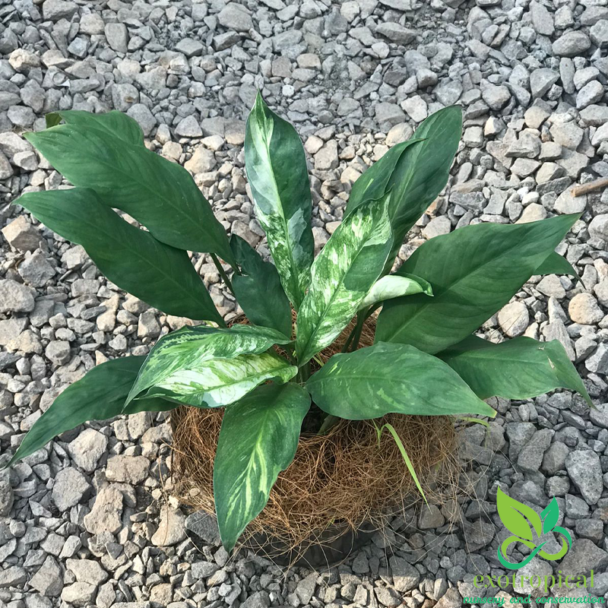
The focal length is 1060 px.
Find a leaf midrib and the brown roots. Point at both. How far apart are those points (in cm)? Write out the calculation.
Leaf midrib: at (280, 209), depth: about 78.9 cm
Brown roots: at (324, 470), depth: about 78.6 cm
Difference in the image plane: about 19.7 cm
Depth difference = 78.9 - 78.6 = 0.3 cm
Distance = sqrt(difference in the image plane^2 + depth difference^2) = sqrt(19.7^2 + 0.3^2) = 19.7 cm
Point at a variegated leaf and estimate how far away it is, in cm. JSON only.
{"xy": [281, 195], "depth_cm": 78.7}
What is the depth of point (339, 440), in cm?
79.2
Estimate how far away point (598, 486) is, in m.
0.921
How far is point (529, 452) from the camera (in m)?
0.947
